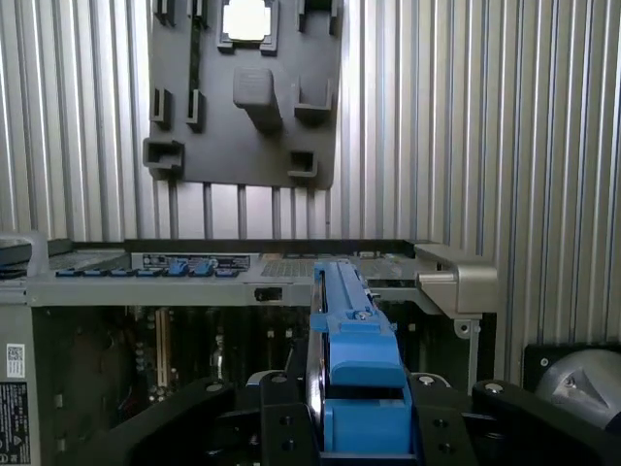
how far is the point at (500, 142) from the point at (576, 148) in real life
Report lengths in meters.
~0.092 meters.

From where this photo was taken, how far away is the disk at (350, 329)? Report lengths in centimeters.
~11.4 centimeters.

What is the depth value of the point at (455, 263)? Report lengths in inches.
~11.4 inches.

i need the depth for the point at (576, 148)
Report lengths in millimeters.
~442 millimeters.

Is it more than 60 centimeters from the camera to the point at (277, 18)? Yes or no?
No.

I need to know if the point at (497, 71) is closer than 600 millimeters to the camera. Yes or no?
Yes.

